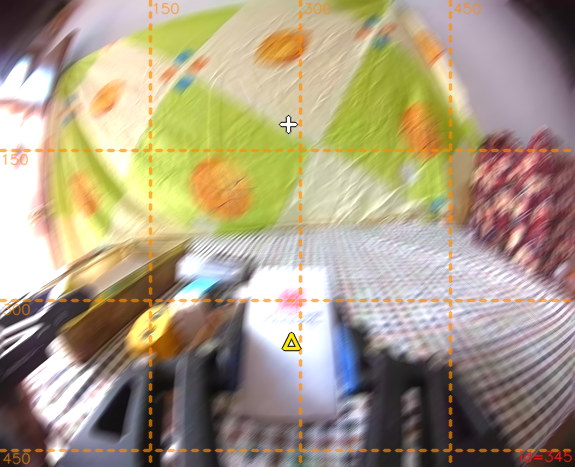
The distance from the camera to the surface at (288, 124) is 46.1cm.
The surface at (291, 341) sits 8.7cm from the camera.
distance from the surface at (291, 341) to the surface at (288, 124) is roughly 49.8cm
